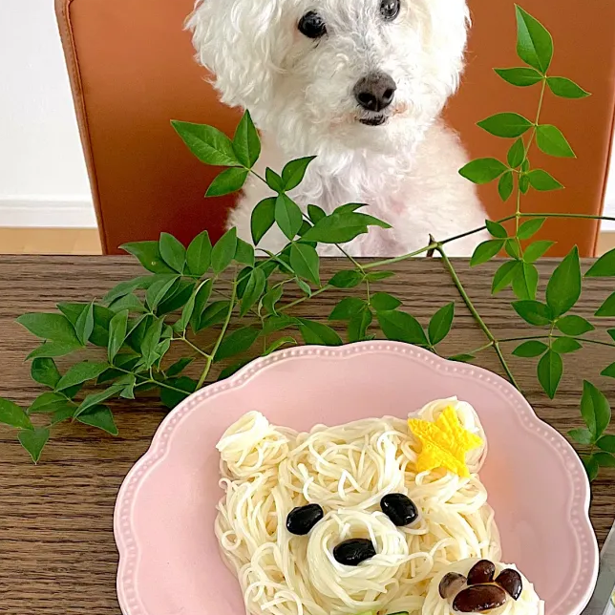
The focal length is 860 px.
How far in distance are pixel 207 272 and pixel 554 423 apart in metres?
0.33

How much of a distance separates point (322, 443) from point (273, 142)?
63 cm

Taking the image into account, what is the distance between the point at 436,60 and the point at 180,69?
33 cm

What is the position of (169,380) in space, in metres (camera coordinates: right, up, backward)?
(-0.11, -0.06, -0.67)

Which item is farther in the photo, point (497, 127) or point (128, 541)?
point (497, 127)

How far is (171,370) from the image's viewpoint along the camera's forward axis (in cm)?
67

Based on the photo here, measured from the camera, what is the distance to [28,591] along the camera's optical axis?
0.54 metres

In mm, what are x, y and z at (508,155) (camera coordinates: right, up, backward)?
(158, 119, -662)

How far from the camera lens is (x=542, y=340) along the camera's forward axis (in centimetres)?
68

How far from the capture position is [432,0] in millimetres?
998

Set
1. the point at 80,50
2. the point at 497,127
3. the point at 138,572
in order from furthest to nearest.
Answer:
1. the point at 80,50
2. the point at 497,127
3. the point at 138,572

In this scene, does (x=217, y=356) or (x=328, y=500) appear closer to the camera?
(x=328, y=500)

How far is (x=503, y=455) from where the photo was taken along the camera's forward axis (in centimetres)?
56

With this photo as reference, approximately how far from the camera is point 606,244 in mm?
2087

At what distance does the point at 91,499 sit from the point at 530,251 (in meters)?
0.39

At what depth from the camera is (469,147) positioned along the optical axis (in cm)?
119

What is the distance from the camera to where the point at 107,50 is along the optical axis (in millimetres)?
1032

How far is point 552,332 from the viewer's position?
0.69m

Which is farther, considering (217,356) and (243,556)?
(217,356)

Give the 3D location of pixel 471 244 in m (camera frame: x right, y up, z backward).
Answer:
(0.22, 0.09, -1.16)

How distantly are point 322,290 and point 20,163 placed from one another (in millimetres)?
1600

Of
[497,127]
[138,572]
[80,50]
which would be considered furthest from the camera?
[80,50]

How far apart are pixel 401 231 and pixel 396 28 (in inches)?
10.0
